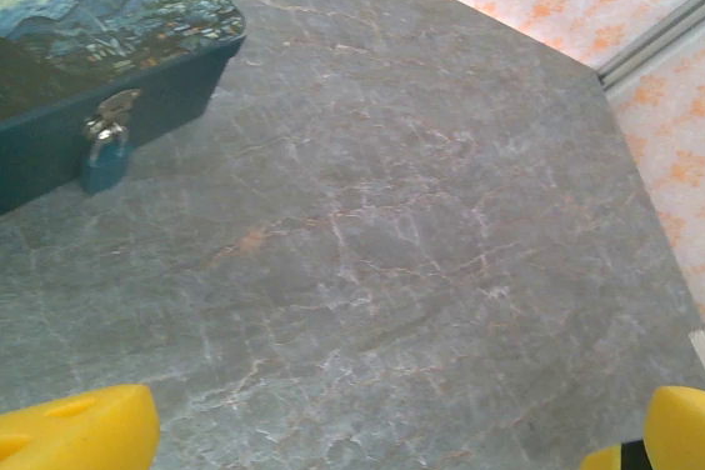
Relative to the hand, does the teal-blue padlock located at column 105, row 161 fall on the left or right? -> left
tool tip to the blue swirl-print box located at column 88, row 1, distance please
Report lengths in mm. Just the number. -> 223
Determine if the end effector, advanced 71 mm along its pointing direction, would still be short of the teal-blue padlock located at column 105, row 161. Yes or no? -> yes
